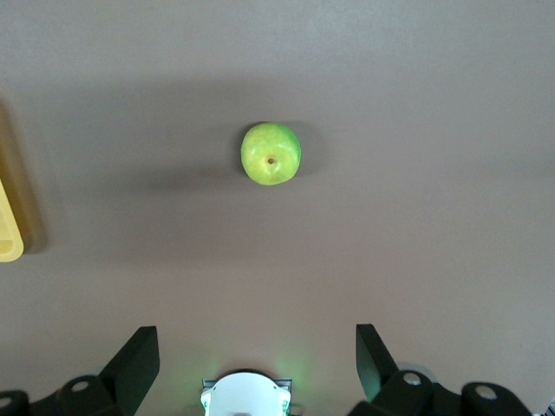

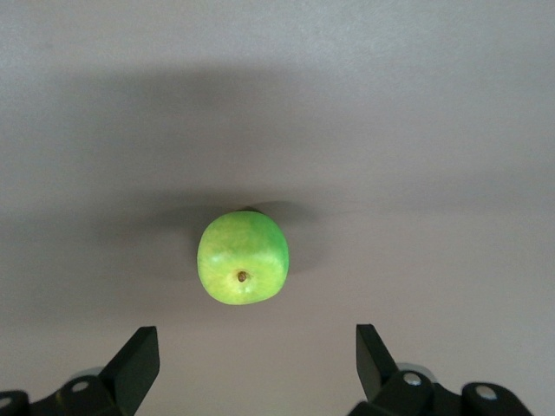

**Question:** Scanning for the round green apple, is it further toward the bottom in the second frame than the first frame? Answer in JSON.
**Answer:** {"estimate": "yes"}

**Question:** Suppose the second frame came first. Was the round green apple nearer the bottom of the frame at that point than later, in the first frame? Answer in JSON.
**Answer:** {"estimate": "yes"}

